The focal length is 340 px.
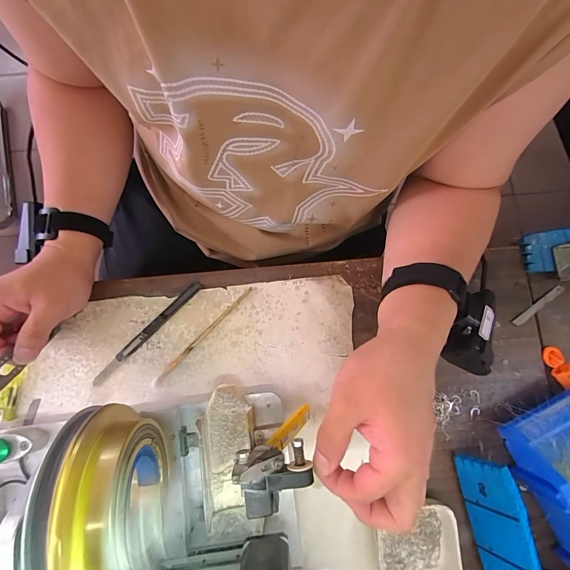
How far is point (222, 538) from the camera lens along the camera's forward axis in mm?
321

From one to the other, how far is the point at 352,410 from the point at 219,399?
6.86 inches

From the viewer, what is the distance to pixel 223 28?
217mm

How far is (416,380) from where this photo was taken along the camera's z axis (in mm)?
242

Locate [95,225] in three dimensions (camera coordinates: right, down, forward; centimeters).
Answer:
(-22.3, -7.0, 39.6)

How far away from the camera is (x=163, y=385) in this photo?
0.391 meters

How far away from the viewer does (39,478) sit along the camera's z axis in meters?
0.194

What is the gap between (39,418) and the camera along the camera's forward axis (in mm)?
391

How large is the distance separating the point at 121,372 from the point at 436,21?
1.398 feet

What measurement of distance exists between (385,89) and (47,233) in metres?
0.363

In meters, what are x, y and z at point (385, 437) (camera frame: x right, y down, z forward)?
(0.069, 0.105, 0.232)

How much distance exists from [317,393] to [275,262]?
18.3cm

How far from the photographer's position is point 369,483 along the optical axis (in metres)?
0.235

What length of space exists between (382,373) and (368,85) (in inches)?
7.98

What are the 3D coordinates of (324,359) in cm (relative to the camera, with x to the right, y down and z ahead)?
(4.7, 8.8, 39.7)

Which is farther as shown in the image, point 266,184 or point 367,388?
point 266,184

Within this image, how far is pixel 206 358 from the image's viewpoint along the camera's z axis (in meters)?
0.398

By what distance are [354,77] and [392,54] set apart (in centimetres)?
2.7

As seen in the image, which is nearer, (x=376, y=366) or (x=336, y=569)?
(x=376, y=366)

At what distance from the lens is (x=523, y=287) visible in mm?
419

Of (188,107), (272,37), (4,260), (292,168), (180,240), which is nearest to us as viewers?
(272,37)

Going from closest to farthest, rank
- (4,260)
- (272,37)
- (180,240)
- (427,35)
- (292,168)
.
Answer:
1. (427,35)
2. (272,37)
3. (292,168)
4. (180,240)
5. (4,260)

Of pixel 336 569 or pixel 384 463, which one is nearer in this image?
pixel 384 463
